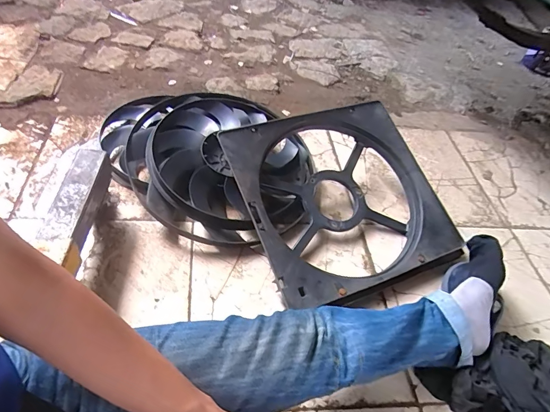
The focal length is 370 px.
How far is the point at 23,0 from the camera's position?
4.488 feet

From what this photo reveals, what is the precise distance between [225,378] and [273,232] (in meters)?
0.378

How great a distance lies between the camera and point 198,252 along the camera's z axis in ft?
2.657

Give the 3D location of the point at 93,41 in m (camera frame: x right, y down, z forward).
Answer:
(-0.652, -0.591, 1.291)

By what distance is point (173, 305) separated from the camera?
720 mm

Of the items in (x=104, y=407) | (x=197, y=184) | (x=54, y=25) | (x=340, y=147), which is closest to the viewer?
(x=104, y=407)

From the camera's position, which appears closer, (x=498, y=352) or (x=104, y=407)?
(x=104, y=407)

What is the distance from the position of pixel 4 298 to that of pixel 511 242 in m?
1.061

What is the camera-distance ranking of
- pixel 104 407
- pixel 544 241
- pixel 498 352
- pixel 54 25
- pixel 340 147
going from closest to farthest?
pixel 104 407, pixel 498 352, pixel 544 241, pixel 340 147, pixel 54 25

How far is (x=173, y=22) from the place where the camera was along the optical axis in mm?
1504

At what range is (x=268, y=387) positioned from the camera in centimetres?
47.3

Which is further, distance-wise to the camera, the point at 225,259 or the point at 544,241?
the point at 544,241

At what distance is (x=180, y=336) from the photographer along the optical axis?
0.447m

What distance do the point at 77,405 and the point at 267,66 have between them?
1284mm

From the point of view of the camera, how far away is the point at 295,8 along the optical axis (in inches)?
71.71

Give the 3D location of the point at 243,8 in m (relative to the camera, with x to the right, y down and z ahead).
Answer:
(-0.152, -0.928, 1.748)

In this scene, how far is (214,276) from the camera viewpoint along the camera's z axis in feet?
2.556

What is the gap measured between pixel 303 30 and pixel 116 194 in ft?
3.942

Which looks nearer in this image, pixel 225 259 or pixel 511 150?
pixel 225 259

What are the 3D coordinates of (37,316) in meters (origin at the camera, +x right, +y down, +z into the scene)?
(-0.197, 0.092, 0.295)

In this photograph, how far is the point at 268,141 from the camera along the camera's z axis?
0.857 meters

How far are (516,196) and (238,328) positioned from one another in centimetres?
96.6

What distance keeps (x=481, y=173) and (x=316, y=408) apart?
2.819ft
